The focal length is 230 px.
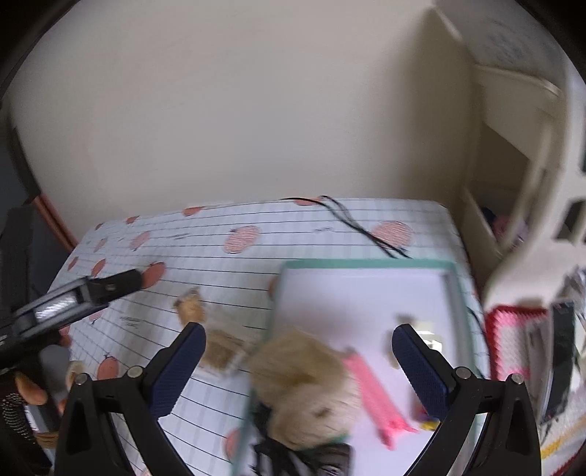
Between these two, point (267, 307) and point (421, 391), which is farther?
point (267, 307)

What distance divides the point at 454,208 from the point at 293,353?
50.2 cm

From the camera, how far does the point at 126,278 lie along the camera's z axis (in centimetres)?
13.8

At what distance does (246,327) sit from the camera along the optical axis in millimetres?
277

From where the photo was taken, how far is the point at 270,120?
398 millimetres

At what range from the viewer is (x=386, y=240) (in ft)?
1.085

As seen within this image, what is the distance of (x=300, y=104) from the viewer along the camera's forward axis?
362mm

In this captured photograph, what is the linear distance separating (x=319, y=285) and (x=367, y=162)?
0.294m

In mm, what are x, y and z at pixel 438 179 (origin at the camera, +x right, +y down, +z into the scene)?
(311, -172, 401)

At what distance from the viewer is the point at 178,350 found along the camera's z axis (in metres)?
0.078

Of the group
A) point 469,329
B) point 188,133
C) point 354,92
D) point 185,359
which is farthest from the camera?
point 188,133

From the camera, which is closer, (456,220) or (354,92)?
(354,92)

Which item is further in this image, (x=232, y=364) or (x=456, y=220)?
(x=456, y=220)

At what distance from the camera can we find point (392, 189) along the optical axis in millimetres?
455

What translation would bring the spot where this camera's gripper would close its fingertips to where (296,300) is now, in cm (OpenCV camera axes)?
(-0.2, 1.8, 15.8)

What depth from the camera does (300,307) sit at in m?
0.280

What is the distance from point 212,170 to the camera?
1.678ft

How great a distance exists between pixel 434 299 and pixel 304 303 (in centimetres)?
16.8

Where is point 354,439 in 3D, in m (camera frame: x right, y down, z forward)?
(0.057, 0.178, 0.163)

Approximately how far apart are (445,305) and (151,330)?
1.407 feet

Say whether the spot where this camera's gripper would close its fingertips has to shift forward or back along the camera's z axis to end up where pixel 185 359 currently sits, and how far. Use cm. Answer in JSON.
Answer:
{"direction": "back", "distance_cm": 4.7}

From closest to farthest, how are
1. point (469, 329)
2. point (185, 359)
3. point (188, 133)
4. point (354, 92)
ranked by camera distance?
1. point (185, 359)
2. point (469, 329)
3. point (354, 92)
4. point (188, 133)

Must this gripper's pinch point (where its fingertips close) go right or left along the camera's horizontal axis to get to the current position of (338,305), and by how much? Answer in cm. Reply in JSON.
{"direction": "right", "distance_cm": 5.0}

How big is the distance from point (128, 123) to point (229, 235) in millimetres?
490

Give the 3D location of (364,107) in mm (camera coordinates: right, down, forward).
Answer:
(127, -282, 339)

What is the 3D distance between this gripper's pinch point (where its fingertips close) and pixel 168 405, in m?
0.086

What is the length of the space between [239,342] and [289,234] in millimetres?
204
